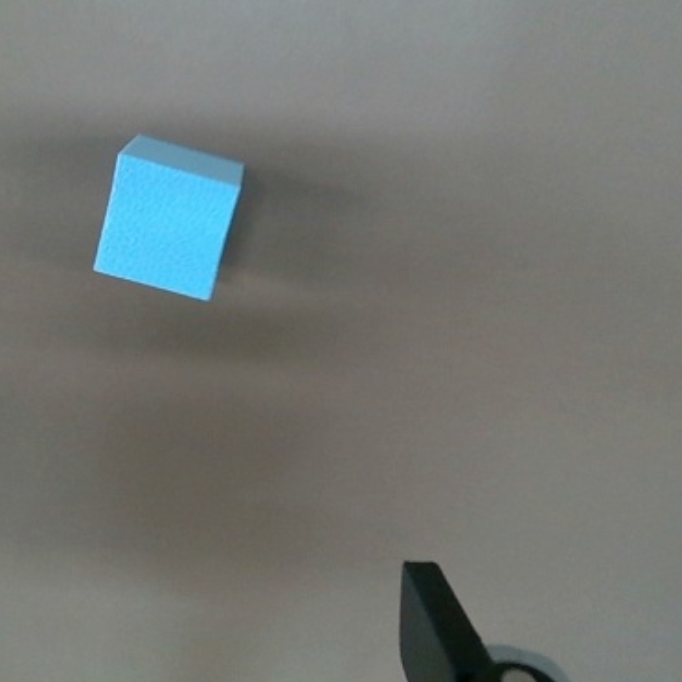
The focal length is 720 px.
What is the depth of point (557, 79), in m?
0.371
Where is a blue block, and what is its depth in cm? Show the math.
Pixel: (173, 195)
Edges: (110, 201), (227, 232)
Apparent size = √((227 - 110)² + (232 - 201)²) = 121 px
Physical size ≈ 5.8 cm
Distance from the camera = focal length × physical size / apparent size = 720 × 5.8 / 121 = 34.5 cm
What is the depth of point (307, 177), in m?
0.394
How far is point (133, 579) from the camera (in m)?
0.503
